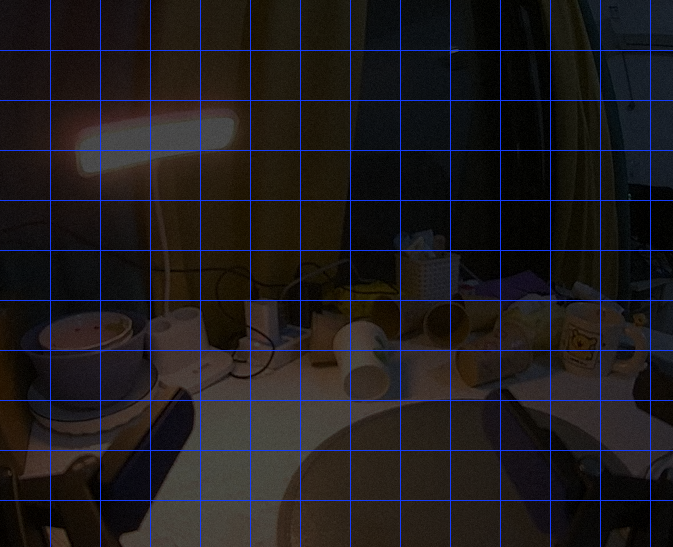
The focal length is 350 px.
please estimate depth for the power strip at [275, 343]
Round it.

48 cm

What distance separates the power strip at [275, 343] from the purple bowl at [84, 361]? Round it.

27 cm

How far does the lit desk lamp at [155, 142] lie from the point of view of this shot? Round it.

26 cm

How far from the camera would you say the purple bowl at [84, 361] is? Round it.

27 cm

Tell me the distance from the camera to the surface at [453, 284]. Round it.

64 cm

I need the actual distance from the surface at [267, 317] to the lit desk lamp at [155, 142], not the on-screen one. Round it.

28 cm

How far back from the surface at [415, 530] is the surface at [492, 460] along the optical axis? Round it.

7 cm

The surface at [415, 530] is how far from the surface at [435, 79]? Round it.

121 cm

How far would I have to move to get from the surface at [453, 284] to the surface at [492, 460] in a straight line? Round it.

41 cm

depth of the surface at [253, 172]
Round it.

48 cm

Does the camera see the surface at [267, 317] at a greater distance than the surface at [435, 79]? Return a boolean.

False

